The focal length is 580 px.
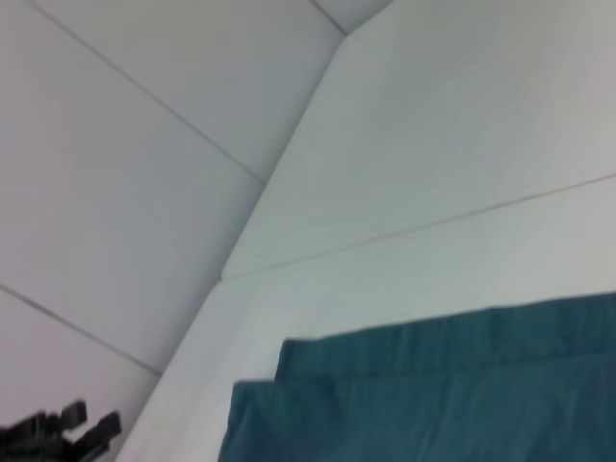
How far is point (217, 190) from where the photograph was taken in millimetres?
1020

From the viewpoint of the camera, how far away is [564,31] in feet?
1.91

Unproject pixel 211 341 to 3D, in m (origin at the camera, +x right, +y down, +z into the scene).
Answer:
(-0.144, 0.150, 0.822)

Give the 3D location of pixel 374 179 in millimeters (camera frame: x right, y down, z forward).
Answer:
(76, -68, 717)

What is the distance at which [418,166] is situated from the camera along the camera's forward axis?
2.133 feet

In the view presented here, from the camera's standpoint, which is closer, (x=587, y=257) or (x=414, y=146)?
(x=587, y=257)

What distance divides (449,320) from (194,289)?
1.963 feet

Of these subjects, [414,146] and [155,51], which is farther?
[155,51]

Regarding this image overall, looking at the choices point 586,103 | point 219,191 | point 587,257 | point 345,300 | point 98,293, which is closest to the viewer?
point 587,257

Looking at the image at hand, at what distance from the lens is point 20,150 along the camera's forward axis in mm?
857

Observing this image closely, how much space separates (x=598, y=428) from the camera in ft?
1.05

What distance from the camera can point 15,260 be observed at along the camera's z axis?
83.9 cm

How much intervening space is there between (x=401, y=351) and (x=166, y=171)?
0.62 metres

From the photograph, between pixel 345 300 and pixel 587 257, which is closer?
pixel 587 257

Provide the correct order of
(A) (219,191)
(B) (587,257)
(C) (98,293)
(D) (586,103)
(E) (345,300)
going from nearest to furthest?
(B) (587,257)
(D) (586,103)
(E) (345,300)
(C) (98,293)
(A) (219,191)

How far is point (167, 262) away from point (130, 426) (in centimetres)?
25.9

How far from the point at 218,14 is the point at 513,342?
854 mm

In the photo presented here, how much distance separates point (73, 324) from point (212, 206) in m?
0.29

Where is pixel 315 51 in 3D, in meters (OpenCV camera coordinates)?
(0.003, -0.362, 1.158)

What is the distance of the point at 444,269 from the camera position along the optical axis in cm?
50.6

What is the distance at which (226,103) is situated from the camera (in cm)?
104.6

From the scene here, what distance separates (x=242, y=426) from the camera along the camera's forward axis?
581 mm

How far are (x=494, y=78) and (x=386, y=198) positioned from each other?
0.567 ft
